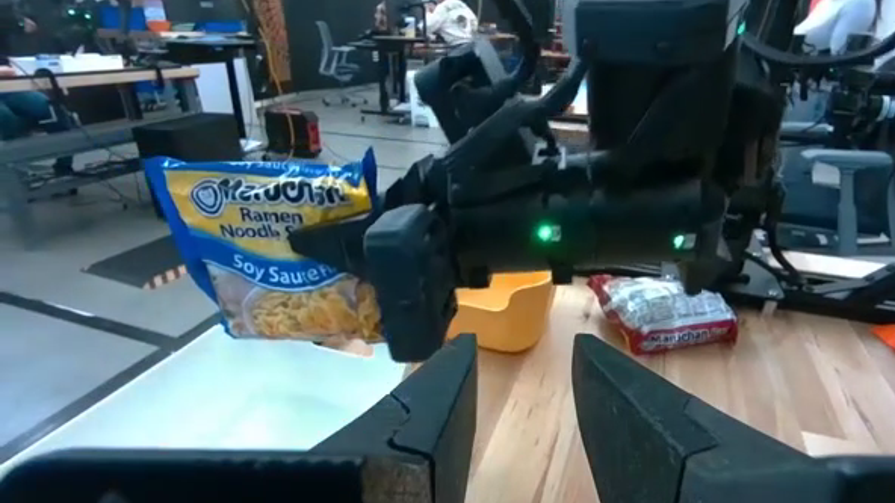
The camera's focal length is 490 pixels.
**Going to the blue-fronted noodle packet at pixel (x=236, y=204) and then back again, does the gripper move leftward first, in the camera's view?**
yes

**Suppose the photo fades out column by column, beginning on the right. Is the red Maruchan noodle packet at pixel (x=667, y=320) gone before the middle of the picture?**
yes

**If someone pokes the right side of the red Maruchan noodle packet at pixel (x=667, y=320) from the camera's perspective, does it slide closer or farther with respect to the blue-fronted noodle packet at pixel (x=236, y=204)?**
closer

